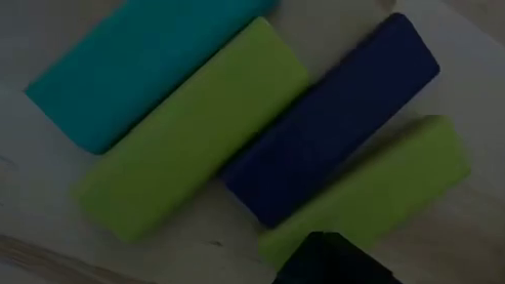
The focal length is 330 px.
Prompt: Setting something down next to the cyan block located at column 143, row 67 but not between the cyan block located at column 143, row 67 and the purple block located at column 333, row 117, which side of the cyan block located at column 143, row 67 should it go, left or right?
Response: Left.

Prompt: A box must be placed so both the purple block located at column 333, row 117 and the cyan block located at column 143, row 67 are to its right in the image. Which one should it sit just beside, the purple block located at column 333, row 117 or the cyan block located at column 143, row 67?
Response: The cyan block.

Prompt: After rotating the image 180 degrees, would the lime block located at column 194, row 129 be shown lower than the cyan block located at column 143, row 67?
Response: No.

Prompt: In the camera image, which side of the lime block located at column 194, row 129, right or left, is the one farther from the gripper?
Response: Left.

